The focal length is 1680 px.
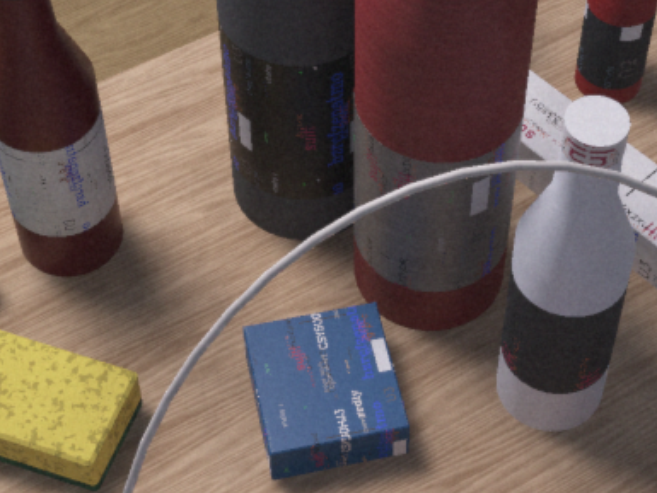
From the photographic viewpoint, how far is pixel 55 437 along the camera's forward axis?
2.913 ft

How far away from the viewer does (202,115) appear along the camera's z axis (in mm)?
1054

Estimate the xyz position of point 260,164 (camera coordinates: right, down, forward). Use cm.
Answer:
(-3.8, -4.6, 95.0)

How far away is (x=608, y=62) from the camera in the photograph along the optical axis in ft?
3.360

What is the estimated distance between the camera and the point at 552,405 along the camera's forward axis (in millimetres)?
898

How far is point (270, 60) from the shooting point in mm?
872

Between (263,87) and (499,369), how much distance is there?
0.201m

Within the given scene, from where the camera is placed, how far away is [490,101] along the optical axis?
31.62 inches

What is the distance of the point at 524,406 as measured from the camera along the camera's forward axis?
91.0cm

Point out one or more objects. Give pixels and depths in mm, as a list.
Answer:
- bottle [620, 16]: 990 mm

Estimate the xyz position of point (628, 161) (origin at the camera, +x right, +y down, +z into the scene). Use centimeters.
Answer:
(17.7, -5.0, 98.2)

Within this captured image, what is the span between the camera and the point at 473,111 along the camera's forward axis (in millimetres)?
804
